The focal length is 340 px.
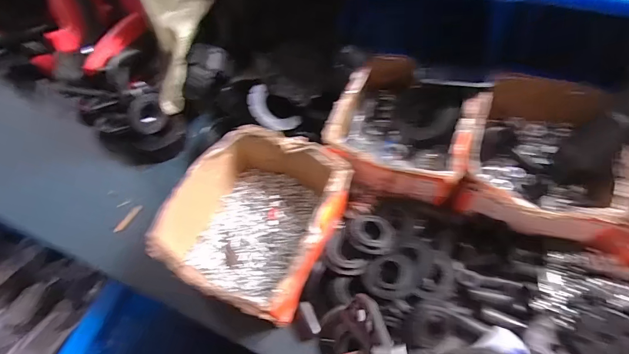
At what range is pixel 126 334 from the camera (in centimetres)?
48.8

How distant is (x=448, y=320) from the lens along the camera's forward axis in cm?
30.7

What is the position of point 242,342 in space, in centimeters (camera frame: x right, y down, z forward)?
(-6.6, 15.1, 31.3)

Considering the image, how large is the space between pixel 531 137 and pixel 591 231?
12.3 centimetres

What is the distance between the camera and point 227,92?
0.467 meters

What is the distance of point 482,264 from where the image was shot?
12.77 inches

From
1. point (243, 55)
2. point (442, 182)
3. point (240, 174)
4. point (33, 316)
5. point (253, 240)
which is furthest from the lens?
point (33, 316)

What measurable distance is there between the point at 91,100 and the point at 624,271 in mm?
569

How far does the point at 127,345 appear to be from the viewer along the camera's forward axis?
496mm

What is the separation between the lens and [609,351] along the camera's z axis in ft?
0.858

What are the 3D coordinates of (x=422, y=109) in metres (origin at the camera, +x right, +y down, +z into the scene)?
(0.130, -0.081, 0.409)

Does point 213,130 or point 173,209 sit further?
point 213,130

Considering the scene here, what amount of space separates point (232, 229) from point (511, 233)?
288 mm

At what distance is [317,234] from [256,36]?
301 mm

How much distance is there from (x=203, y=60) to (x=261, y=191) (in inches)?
7.69

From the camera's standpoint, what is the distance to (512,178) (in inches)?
14.84

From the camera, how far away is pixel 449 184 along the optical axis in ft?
1.045

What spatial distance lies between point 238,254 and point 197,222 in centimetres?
5.9

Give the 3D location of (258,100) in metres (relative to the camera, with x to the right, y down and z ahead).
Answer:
(-0.068, -0.093, 0.420)

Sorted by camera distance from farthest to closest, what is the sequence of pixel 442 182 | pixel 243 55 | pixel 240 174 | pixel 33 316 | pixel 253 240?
1. pixel 33 316
2. pixel 243 55
3. pixel 240 174
4. pixel 253 240
5. pixel 442 182

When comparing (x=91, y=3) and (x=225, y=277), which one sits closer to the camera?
(x=225, y=277)

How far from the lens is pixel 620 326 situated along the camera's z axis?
270mm
